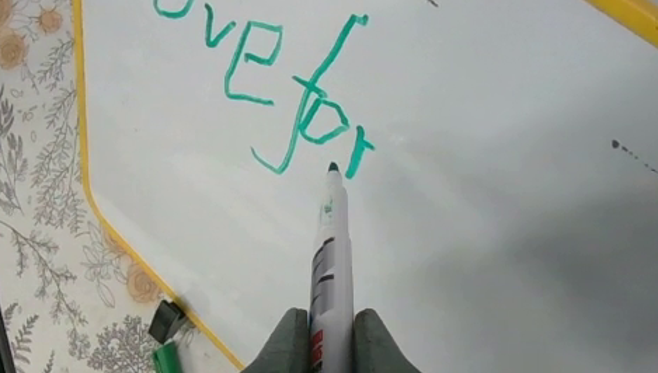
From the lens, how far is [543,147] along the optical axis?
16.6 cm

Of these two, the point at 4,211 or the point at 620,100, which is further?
the point at 4,211

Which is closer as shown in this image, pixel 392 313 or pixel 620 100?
pixel 620 100

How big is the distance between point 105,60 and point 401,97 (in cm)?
17.7

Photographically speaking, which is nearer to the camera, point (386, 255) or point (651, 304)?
point (651, 304)

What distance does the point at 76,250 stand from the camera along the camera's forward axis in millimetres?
425

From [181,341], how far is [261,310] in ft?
0.371

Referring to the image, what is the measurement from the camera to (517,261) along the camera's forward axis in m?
0.187

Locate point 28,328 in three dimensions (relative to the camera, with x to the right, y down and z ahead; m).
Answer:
(-0.213, 0.101, 0.422)

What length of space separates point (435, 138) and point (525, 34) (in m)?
0.043

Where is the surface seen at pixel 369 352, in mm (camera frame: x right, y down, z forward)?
(7, 30, 107)

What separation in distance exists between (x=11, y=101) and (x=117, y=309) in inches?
7.20

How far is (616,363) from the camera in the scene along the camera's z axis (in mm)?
176

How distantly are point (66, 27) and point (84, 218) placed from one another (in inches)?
5.77

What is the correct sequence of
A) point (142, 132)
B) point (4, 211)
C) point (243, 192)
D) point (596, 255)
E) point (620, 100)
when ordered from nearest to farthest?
point (620, 100) → point (596, 255) → point (243, 192) → point (142, 132) → point (4, 211)

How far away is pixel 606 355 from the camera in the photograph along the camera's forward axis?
6.99 inches

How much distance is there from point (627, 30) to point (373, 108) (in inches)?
3.24

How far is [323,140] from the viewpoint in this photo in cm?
22.5

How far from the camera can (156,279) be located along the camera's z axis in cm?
37.7

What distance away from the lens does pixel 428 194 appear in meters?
0.201

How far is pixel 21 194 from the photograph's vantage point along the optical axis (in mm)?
446

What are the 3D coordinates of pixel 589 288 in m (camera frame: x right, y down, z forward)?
(0.076, 0.030, 0.173)

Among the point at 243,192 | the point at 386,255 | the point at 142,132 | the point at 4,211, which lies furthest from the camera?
the point at 4,211
